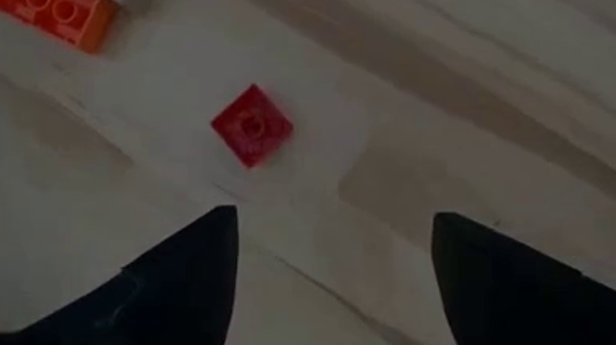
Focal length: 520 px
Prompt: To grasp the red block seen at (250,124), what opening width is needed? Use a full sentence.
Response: To fit around the red block seen at (250,124), the fingers should spread 3.1 cm.

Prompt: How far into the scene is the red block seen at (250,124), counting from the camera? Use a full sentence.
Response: The red block seen at (250,124) is at a depth of 26.9 cm.

